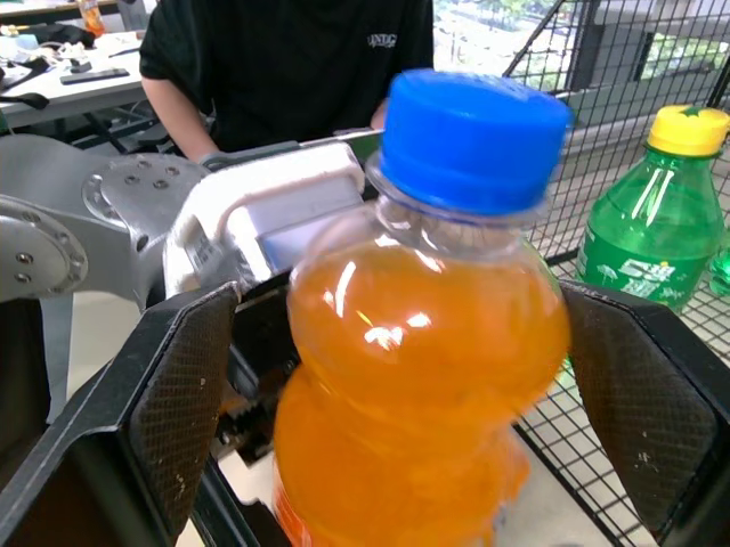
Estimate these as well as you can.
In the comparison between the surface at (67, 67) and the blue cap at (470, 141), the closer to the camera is the blue cap at (470, 141).
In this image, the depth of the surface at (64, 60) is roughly 44 inches.
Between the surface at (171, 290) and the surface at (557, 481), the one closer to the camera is the surface at (171, 290).
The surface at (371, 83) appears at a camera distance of 35 inches.
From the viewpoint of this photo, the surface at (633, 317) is 3 inches away.
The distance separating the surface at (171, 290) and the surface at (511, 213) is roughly 4 inches.
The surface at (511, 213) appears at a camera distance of 3 inches.
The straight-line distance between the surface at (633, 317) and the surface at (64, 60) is 56 inches.
